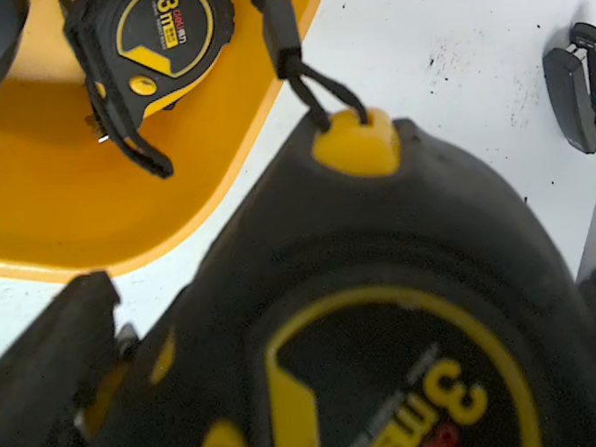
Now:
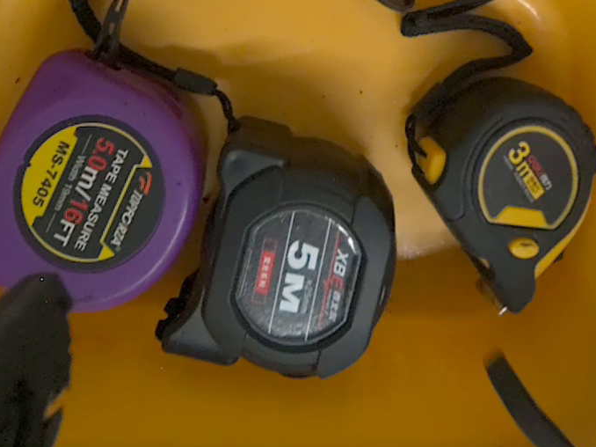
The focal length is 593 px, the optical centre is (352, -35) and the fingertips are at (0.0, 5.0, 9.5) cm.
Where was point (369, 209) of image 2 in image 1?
out of view
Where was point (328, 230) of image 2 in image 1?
out of view
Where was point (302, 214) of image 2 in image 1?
out of view
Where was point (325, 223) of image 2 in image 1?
out of view
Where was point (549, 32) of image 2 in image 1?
out of view
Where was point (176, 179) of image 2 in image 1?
out of view
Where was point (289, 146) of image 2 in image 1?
out of view
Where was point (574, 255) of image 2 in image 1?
[184, 107]
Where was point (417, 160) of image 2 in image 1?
out of view
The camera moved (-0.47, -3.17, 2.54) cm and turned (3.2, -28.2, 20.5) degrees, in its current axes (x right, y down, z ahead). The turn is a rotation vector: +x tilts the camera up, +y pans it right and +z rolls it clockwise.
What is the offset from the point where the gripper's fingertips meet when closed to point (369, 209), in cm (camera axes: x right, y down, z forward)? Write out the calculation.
Match in image 1: out of view, so can't triangulate
Depth by eye ≈ 19.2 cm
Right of the camera ≈ 0.5 cm
Down from the camera ≈ 7.4 cm
Offset = (right, down, depth) − fingertips = (0.5, 7.4, 19.2) − (0.0, 5.0, 9.5) = (0.5, 2.4, 9.7) cm
Would the fingertips close on that exact spot? no
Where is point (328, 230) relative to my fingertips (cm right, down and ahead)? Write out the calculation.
Match in image 1: out of view, so can't triangulate
Depth by eye ≈ 19.1 cm
Right of the camera ≈ -0.8 cm
Down from the camera ≈ 8.0 cm
Offset = (right, down, depth) − fingertips = (-0.8, 8.0, 19.1) − (0.0, 5.0, 9.5) = (-0.8, 3.0, 9.6) cm
Would the fingertips close on that exact spot? no
